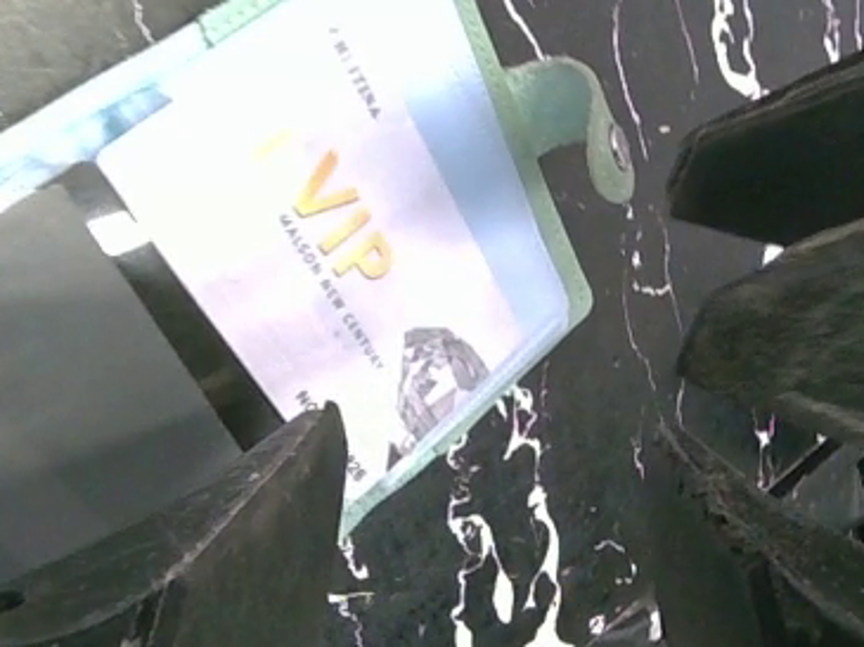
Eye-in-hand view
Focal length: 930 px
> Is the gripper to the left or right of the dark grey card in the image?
Right.
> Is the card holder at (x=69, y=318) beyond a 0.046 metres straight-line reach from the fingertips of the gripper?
Yes.
